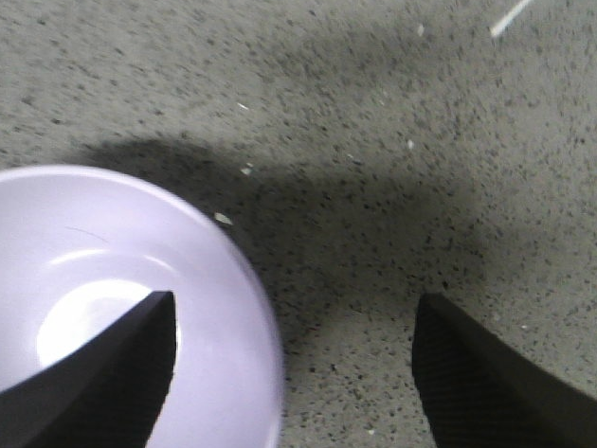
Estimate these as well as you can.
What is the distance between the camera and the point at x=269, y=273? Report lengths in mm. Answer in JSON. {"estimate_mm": 203}
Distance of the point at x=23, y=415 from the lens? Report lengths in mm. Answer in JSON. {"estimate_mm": 66}
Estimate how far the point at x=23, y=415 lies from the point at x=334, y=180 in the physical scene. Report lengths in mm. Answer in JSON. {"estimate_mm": 156}
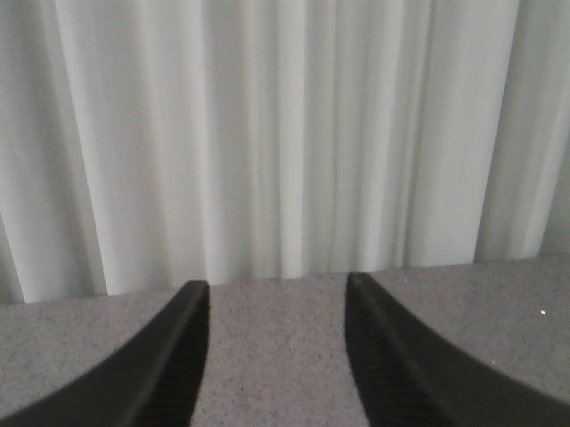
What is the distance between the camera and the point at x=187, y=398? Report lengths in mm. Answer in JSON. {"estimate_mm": 66}
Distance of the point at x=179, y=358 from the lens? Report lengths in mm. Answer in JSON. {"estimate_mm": 81}
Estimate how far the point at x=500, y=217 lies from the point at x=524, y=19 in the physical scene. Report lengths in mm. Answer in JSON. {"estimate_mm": 305}
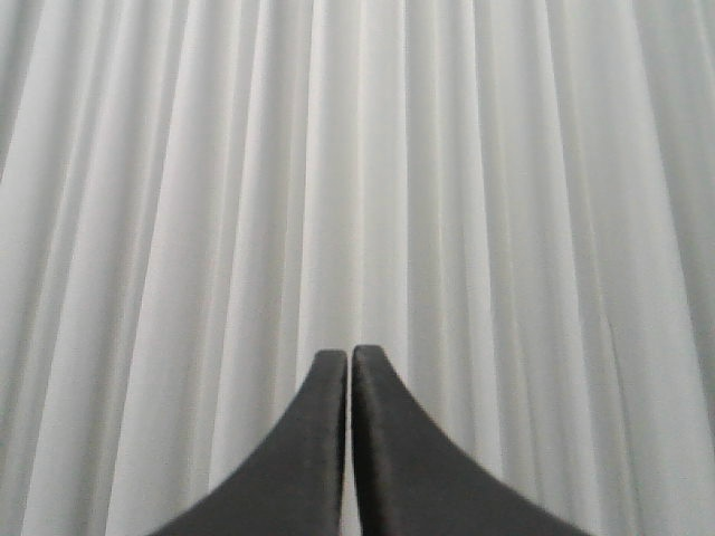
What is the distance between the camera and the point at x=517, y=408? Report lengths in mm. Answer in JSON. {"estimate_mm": 912}
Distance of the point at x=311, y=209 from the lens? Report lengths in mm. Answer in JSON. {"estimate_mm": 950}
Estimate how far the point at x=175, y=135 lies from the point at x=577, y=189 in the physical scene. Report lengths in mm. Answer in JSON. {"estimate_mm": 714}
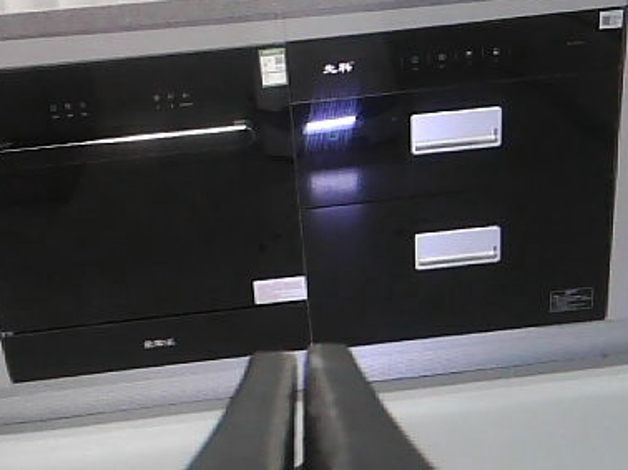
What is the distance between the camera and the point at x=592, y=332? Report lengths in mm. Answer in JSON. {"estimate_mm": 1703}
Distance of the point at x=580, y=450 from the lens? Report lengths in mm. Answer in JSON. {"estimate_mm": 1500}
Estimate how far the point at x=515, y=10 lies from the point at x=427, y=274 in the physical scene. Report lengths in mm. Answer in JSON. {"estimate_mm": 519}
